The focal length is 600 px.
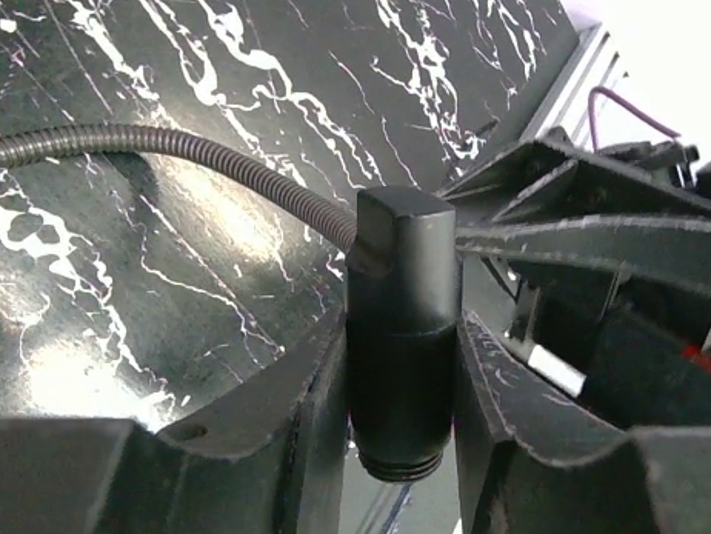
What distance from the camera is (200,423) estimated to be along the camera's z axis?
0.079 meters

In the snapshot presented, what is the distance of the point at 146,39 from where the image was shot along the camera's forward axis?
33.7 cm

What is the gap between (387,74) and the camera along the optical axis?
1.492 ft

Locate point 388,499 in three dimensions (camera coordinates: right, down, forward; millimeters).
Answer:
(23, 156, 410)

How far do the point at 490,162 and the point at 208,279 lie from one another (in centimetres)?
18.9

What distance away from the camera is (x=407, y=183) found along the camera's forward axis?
457 mm

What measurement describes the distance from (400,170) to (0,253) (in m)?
0.267

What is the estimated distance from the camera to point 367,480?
0.401 meters

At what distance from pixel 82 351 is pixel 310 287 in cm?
13.8

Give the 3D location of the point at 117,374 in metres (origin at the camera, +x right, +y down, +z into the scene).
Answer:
(-0.117, 0.053, 0.310)

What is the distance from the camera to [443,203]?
0.117m

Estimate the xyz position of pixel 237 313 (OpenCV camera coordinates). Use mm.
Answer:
(-67, 26, 356)

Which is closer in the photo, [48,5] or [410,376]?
[410,376]

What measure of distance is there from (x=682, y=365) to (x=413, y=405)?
5.00 inches

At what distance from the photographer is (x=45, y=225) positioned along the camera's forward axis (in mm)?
296

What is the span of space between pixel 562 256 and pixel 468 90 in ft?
1.210

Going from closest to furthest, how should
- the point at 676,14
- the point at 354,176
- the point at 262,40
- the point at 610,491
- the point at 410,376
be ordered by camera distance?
the point at 610,491 < the point at 410,376 < the point at 262,40 < the point at 354,176 < the point at 676,14

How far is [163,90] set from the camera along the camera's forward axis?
34.0 centimetres

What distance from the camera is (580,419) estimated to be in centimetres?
7.8

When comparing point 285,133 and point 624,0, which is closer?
point 285,133

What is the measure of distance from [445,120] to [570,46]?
286 millimetres

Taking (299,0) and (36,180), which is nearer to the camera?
(36,180)

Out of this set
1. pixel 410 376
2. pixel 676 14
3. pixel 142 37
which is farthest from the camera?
pixel 676 14
